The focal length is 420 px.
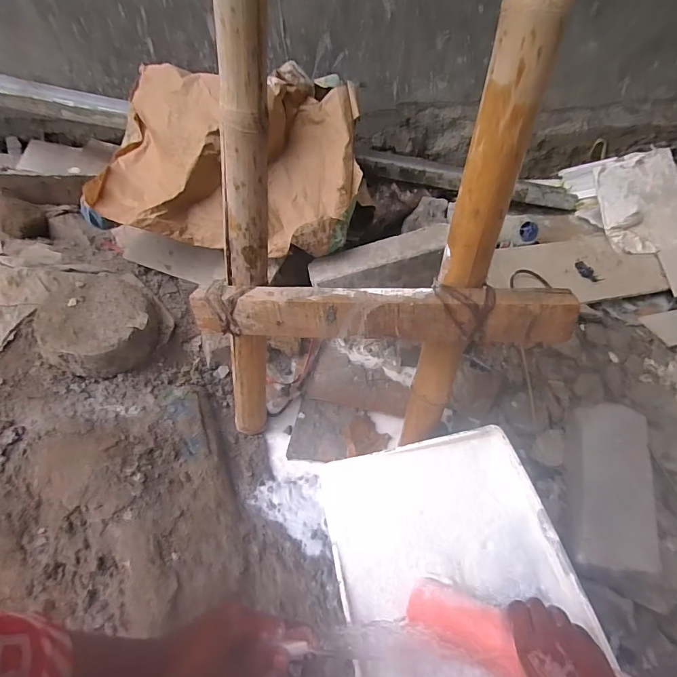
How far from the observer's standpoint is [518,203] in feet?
3.671

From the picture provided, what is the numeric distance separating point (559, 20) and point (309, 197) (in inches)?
21.07

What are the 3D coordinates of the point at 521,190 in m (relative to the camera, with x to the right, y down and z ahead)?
(0.465, -0.376, 1.065)

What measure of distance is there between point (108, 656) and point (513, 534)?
0.495 m

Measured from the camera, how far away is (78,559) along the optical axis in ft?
1.948

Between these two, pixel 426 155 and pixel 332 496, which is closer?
pixel 332 496

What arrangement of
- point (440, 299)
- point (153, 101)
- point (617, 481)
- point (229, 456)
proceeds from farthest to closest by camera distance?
point (153, 101) > point (229, 456) > point (617, 481) > point (440, 299)

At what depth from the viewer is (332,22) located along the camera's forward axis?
2.915ft

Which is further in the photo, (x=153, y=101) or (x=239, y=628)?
(x=153, y=101)

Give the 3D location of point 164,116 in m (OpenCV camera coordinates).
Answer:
(-0.332, -0.424, 0.802)

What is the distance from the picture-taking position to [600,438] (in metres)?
0.618

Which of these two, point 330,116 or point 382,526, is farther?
point 330,116

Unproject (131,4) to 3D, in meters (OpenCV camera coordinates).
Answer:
(-0.432, -0.698, 0.877)

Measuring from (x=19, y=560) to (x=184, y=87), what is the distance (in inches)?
32.83

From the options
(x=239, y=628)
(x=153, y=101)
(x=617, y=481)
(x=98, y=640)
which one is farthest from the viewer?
(x=153, y=101)

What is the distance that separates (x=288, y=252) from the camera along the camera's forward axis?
32.05 inches

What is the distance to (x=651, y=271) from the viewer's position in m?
0.915

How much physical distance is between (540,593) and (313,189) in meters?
0.755

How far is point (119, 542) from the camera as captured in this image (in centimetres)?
58.5

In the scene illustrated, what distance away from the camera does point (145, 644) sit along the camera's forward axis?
0.317 meters

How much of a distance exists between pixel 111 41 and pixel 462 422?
1111 millimetres

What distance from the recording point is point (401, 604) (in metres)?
0.531

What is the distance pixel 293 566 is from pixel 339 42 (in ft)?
3.369
